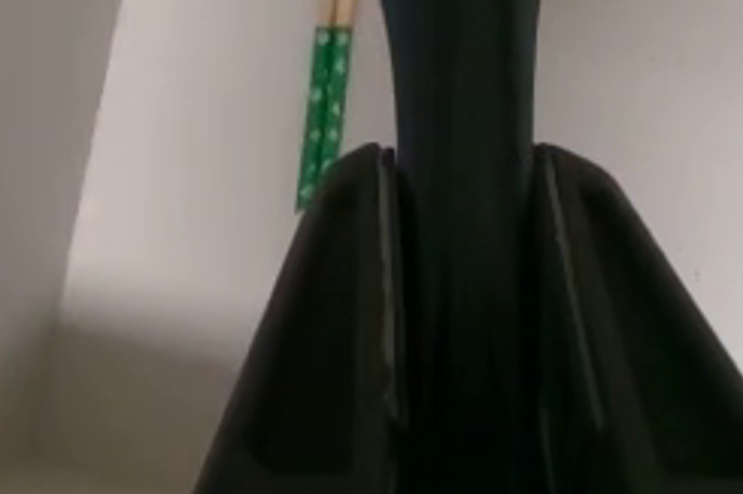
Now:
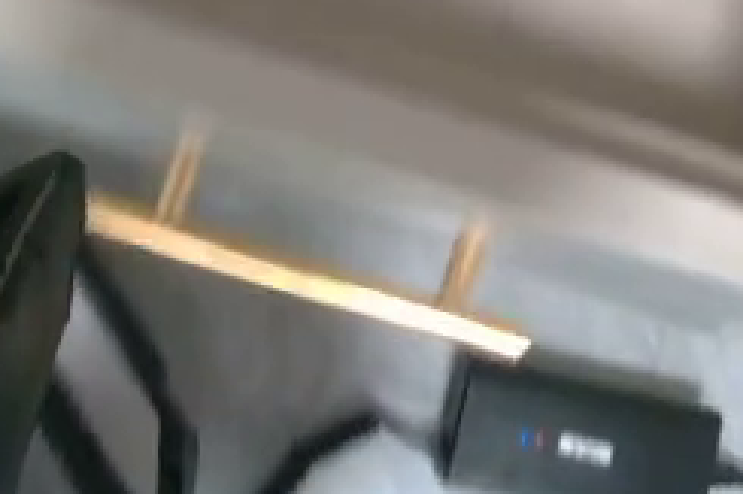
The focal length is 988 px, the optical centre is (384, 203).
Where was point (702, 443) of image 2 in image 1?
out of view
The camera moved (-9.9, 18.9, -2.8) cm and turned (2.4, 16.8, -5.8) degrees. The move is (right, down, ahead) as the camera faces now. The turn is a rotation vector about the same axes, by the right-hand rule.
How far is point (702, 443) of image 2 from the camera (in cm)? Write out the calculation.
Match in image 1: out of view, so can't triangulate
Estimated depth ≈ 81.9 cm
